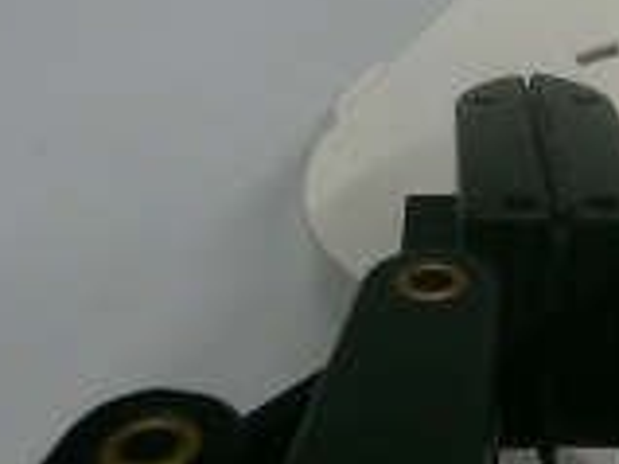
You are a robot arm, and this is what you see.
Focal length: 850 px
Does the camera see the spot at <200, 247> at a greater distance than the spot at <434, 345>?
Yes
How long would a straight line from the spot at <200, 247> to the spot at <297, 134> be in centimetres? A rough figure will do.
3 centimetres
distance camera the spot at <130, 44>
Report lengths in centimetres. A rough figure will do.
18 centimetres
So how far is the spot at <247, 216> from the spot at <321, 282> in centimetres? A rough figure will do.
2 centimetres
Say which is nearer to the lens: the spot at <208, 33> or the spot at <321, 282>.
The spot at <321, 282>
